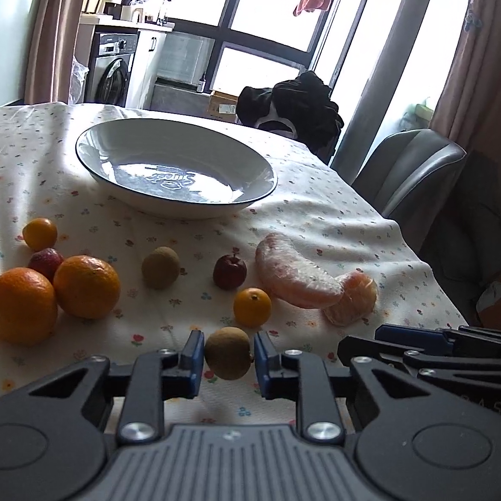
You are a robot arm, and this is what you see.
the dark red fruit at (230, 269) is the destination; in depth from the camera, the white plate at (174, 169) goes closer
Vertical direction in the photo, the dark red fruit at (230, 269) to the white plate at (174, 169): up.
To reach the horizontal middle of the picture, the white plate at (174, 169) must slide right.
